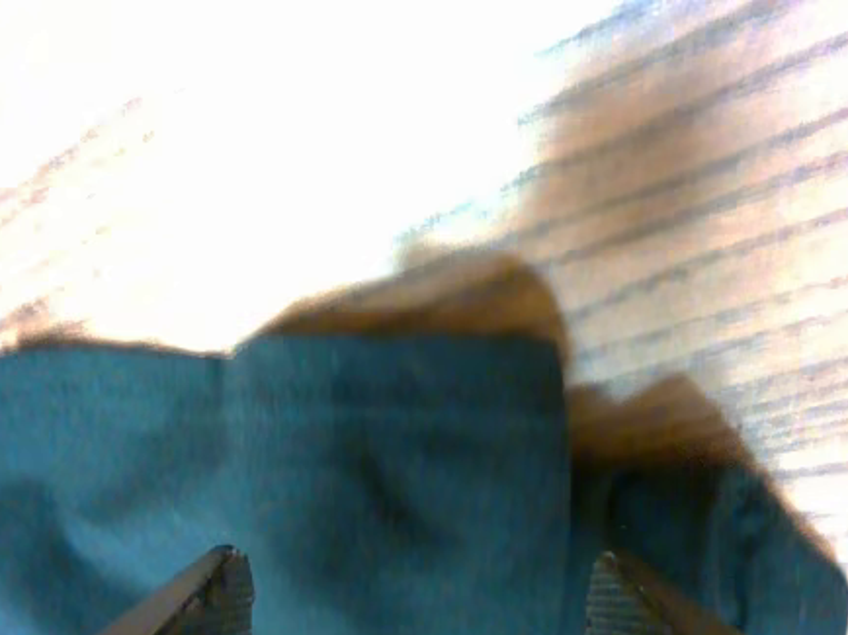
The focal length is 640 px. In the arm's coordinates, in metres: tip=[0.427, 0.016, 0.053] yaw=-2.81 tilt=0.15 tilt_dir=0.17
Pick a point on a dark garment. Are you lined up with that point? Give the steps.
Dark garment: pixel (356, 458)
Going straight down, the gripper lands at: (452, 421)
Gap right in the picture ≈ -0.021 m
Gap up in the picture ≈ -0.009 m
Picture right, in the arm's axes = (cos(yaw), sin(yaw)) = (cos(-2.81), sin(-2.81)) = (-0.946, -0.326)
Picture up, in the arm's axes = (-sin(yaw), cos(yaw)) = (0.326, -0.946)
Move = gap right * picture right + gap up * picture up = -0.021 * (-0.946, -0.326) + (-0.009) * (0.326, -0.946) = (0.017, 0.015) m
Target = tip + move = (0.427, 0.016) + (0.017, 0.015) = (0.444, 0.031) m
Distance to move = sqrt(0.017^2 + 0.015^2) = 0.023 m
Lined up (within 0.02 m)? 0.023 >= 0.02, so no
